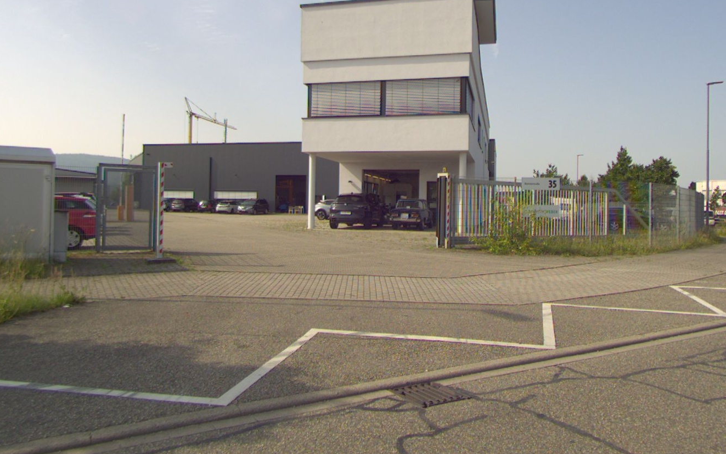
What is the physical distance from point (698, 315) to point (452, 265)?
16.7 feet

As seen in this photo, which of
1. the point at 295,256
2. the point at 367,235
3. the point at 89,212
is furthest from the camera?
the point at 367,235

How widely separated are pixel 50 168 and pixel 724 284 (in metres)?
13.0

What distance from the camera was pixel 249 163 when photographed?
217 feet

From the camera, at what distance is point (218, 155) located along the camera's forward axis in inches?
2650

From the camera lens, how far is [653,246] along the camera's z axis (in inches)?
665

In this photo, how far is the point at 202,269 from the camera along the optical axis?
1036 cm

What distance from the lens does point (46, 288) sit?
721cm

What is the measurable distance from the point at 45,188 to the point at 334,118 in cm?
1516

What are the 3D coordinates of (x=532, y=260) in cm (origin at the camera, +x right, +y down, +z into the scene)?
(397, 75, 1282)

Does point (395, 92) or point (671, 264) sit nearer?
point (671, 264)

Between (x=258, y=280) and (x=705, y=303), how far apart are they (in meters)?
7.04

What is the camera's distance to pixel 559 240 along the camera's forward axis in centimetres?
1602

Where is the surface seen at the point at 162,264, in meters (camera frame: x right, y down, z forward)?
(-4.01, 0.72, 10.79)

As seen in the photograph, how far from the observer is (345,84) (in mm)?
24258

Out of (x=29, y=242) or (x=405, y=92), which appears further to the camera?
(x=405, y=92)

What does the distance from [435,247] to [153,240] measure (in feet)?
24.9

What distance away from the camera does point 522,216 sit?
15.3 m

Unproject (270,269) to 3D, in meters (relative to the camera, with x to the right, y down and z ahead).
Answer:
(-1.81, 0.80, 10.60)

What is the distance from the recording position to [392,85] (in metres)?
23.7

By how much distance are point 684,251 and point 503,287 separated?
31.0 ft

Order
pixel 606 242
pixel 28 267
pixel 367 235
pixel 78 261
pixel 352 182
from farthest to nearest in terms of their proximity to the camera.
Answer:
pixel 352 182 → pixel 367 235 → pixel 606 242 → pixel 78 261 → pixel 28 267

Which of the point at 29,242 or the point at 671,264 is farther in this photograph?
the point at 671,264
